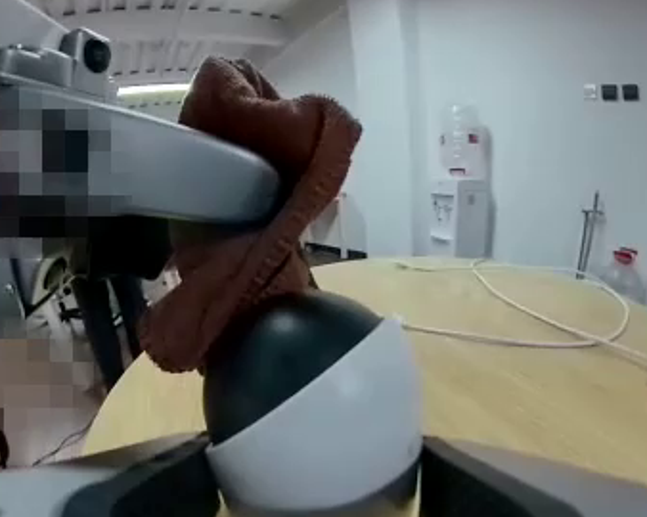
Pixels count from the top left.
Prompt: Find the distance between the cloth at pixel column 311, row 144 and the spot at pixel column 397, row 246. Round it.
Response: 90 inches

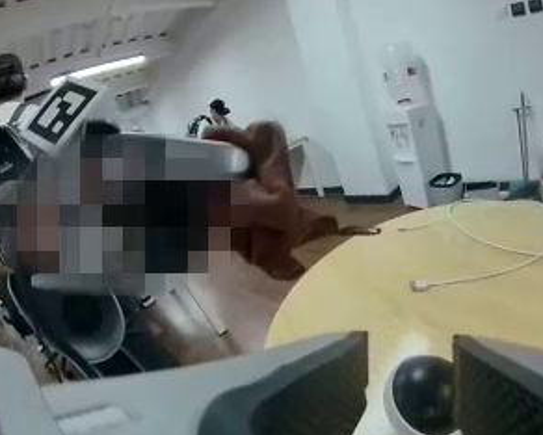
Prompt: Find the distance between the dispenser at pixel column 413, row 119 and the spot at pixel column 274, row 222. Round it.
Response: 73 inches

